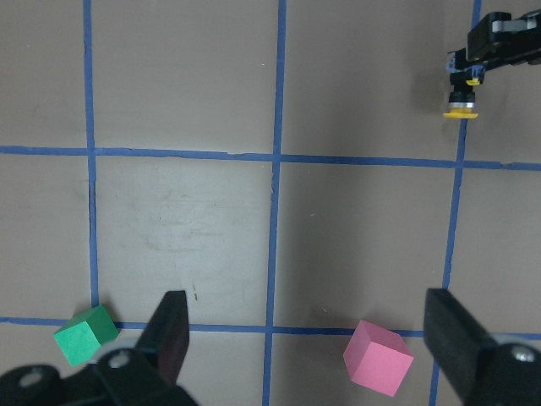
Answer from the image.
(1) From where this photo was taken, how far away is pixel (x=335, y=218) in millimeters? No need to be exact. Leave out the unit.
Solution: 521
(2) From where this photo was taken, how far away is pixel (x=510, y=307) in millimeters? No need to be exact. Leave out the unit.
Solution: 541
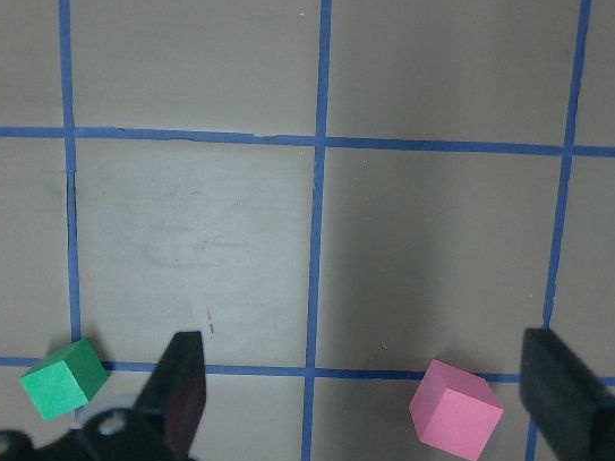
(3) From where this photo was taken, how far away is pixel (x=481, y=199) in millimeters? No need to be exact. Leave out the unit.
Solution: 509
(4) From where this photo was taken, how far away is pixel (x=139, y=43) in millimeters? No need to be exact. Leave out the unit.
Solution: 486
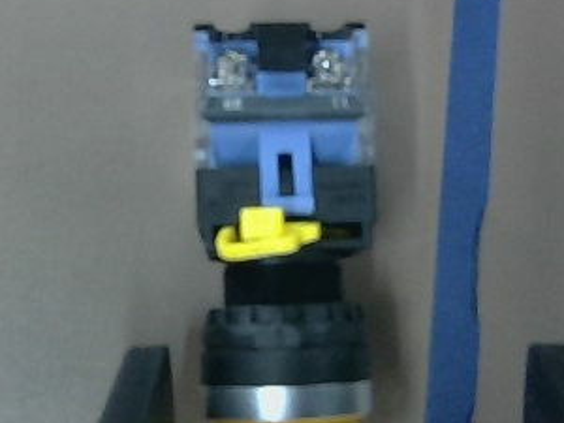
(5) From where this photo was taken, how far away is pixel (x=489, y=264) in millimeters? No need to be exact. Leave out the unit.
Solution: 176
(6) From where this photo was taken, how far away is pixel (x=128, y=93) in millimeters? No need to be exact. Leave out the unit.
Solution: 176
